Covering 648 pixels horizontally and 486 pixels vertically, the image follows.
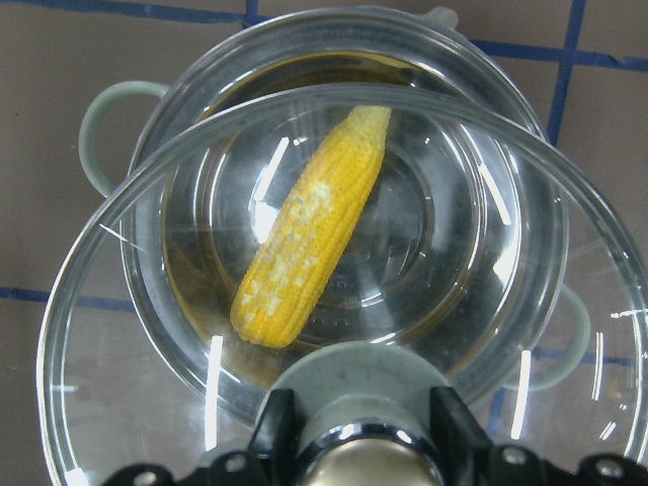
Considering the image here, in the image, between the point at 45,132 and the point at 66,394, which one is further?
the point at 45,132

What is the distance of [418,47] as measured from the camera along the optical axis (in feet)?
0.771

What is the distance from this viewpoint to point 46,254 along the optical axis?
0.397 meters

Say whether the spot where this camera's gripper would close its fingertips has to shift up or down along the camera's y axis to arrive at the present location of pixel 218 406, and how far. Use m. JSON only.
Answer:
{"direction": "down", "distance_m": 0.043}

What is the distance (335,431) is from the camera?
12.1 cm

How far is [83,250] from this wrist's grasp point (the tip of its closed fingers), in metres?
0.118

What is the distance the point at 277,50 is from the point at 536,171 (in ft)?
0.466

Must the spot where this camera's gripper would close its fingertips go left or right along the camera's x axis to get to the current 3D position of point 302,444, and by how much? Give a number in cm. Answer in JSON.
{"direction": "left", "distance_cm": 1.8}

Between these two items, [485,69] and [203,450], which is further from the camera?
[203,450]

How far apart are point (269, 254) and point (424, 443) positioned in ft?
0.625

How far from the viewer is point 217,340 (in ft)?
0.947

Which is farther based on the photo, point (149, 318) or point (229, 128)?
point (149, 318)

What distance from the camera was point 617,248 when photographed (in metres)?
0.177

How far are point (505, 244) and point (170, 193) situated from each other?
189 mm

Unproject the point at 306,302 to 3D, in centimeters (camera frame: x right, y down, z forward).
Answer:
(-1.3, 3.8, 30.6)

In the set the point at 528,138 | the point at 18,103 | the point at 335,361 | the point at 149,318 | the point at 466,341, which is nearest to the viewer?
the point at 335,361

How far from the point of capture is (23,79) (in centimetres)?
36.8

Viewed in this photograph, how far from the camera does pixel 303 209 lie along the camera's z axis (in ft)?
0.953

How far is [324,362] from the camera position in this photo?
0.478ft

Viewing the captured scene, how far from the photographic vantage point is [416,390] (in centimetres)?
14.1

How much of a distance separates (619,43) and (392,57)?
22.0 centimetres

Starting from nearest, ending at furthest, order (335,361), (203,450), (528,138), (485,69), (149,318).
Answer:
(335,361)
(528,138)
(485,69)
(149,318)
(203,450)

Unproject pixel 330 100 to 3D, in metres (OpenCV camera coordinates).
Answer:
(0.002, -0.055, 0.181)

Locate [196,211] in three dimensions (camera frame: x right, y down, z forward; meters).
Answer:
(-0.074, -0.018, 0.270)

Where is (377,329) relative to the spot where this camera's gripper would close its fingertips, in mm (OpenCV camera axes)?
(24, 3, 169)

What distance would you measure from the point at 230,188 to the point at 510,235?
0.162 m
